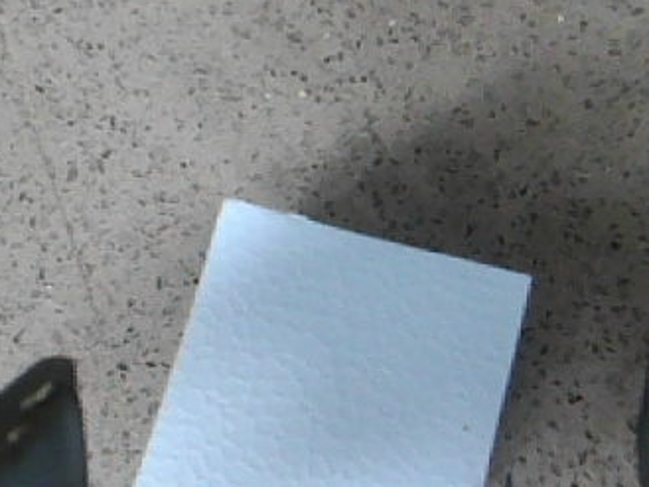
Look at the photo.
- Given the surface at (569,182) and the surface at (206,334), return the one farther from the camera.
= surface at (569,182)
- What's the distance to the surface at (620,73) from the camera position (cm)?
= 23.8
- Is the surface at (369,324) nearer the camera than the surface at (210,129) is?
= Yes.
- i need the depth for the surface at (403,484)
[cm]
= 17.5
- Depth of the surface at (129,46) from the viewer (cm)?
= 25.8
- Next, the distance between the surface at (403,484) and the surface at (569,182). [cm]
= 9.6
